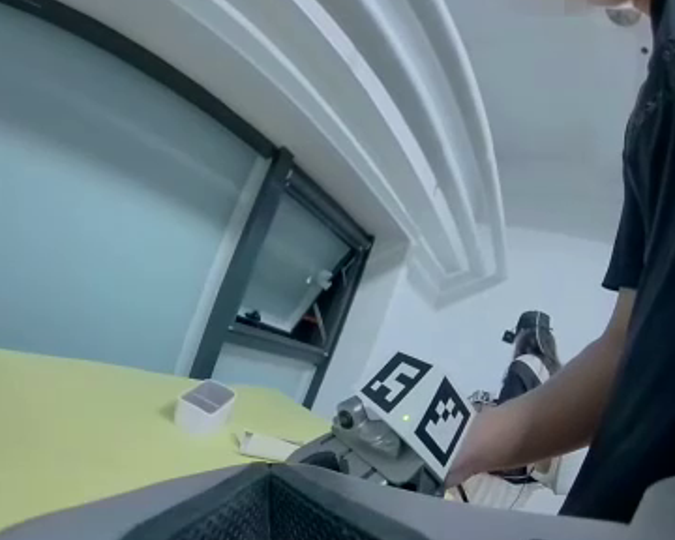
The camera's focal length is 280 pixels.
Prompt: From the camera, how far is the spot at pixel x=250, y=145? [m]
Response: 1.243 m.

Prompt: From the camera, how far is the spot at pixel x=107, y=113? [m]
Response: 0.760 m.

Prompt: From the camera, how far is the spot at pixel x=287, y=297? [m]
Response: 1.786 m.

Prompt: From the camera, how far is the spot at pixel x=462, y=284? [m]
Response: 2.543 m.

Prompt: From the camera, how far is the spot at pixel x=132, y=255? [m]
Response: 0.894 m.

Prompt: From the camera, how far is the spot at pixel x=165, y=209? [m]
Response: 0.986 m.

